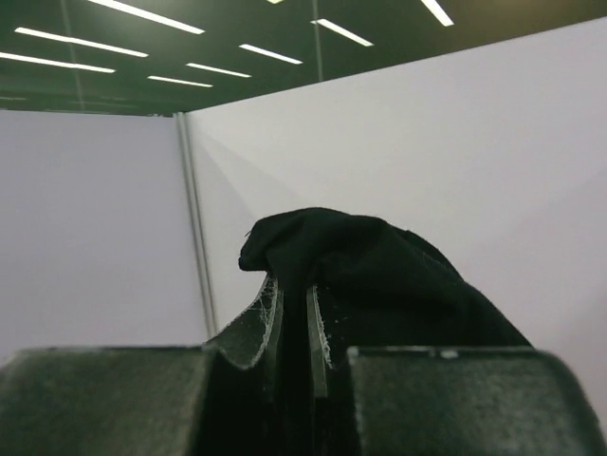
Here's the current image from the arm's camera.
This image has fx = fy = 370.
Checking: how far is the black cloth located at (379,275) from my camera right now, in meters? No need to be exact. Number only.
0.14
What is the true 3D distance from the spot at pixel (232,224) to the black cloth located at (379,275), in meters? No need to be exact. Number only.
0.92
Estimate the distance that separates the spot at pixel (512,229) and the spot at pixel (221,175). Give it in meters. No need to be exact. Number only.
0.71
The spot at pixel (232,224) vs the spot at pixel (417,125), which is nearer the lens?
spot at pixel (417,125)
